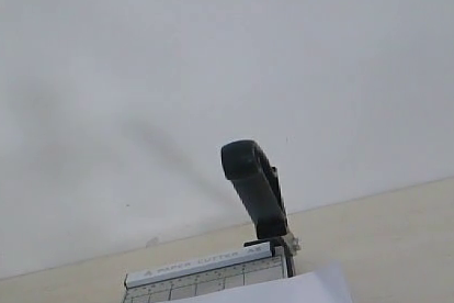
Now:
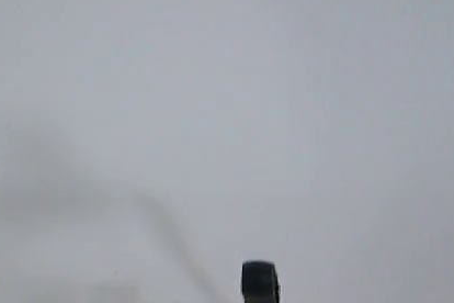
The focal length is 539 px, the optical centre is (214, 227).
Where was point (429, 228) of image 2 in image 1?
[431, 76]
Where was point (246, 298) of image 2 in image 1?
[234, 183]
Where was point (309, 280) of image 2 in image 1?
[319, 163]
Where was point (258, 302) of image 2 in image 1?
[247, 183]
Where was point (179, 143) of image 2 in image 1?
[151, 54]
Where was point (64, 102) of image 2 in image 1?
[24, 42]
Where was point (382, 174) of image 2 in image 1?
[369, 30]
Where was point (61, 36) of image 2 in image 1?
out of view
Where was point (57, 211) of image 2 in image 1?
[52, 157]
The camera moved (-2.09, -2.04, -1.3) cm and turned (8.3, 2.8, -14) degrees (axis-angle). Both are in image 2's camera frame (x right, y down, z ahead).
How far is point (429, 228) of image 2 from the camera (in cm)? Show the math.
Match in image 1: (431, 76)
Lens distortion: small
With the camera's turn undone = (431, 76) rotated by (-8.3, -2.8, 14) degrees = (416, 210)
Disparity in y = 210 − 228 = -18 px
Pixels from centre = 210 − 227 = -17 px
Depth = (focal length × move down − pixels from centre × move ahead) ÷ disparity = (539 × (-2.04) − (-17) × (-1.3)) ÷ (-18) = (-1099.56 − 22.1) ÷ (-18) = -1121.66 ÷ (-18) = 62.3 cm
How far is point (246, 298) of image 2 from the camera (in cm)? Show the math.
Match in image 1: (234, 183)
Lens distortion: small
With the camera's turn undone = (234, 183) rotated by (-8.3, -2.8, 14) degrees = (208, 263)
Disparity in x = 208 − 246 = -38 px
Pixels from centre = 208 − 214 = -6 px
Depth = (focal length × move right − pixels from centre × move ahead) ÷ disparity = (539 × (-2.09) − (-6) × (-1.3)) ÷ (-38) = (-1126.51 − 7.8) ÷ (-38) = -1134.31 ÷ (-38) = 29.9 cm
